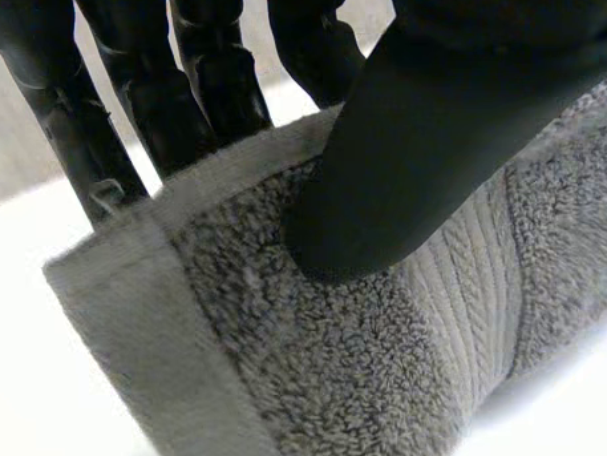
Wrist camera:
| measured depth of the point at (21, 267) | 47 cm |
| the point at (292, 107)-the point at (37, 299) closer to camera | the point at (37, 299) |
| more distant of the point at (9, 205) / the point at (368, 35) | the point at (368, 35) |
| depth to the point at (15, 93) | 57 cm |
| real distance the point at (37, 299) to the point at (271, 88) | 40 cm |
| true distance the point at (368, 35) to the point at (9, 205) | 50 cm |
